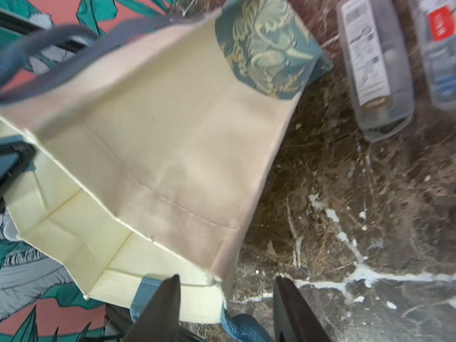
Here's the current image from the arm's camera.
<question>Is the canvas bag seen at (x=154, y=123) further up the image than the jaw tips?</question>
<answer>yes</answer>
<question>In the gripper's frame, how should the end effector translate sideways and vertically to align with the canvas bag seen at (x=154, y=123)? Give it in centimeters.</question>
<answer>left 4.8cm; up 2.9cm</answer>
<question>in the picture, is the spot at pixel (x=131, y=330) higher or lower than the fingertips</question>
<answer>lower</answer>
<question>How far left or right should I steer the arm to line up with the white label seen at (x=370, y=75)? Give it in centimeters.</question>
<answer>right 12.5cm</answer>
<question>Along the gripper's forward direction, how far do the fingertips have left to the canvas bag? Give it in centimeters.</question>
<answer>approximately 8.9cm</answer>
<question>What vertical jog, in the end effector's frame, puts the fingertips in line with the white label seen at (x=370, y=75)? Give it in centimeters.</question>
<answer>up 4.7cm</answer>
